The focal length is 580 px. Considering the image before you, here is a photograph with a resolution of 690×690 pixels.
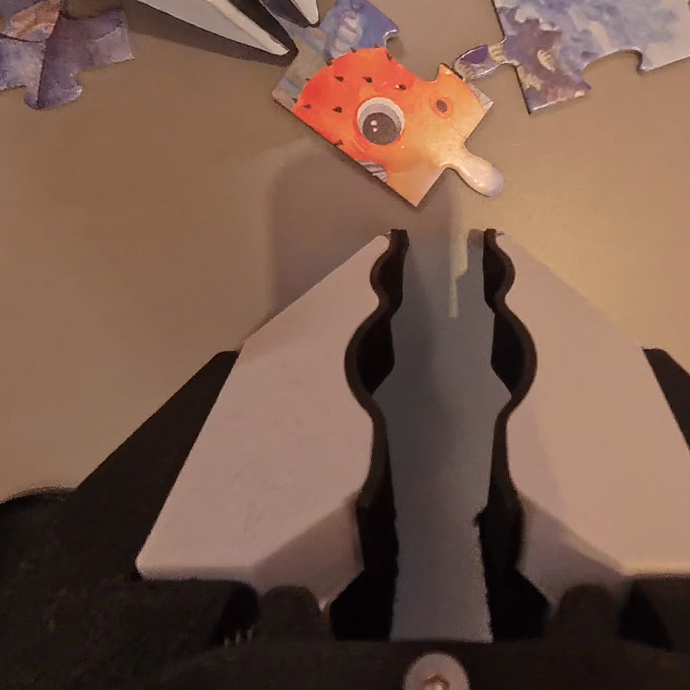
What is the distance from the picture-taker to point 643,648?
0.051 meters

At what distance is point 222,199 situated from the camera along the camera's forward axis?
161 mm

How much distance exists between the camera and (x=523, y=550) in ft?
0.239

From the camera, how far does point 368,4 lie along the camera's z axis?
14.4cm

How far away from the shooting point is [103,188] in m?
0.167

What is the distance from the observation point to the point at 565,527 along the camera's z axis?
0.216 feet

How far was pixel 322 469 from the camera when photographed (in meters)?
0.077

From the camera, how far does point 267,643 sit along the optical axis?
0.062 meters

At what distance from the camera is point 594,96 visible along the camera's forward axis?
5.38 inches
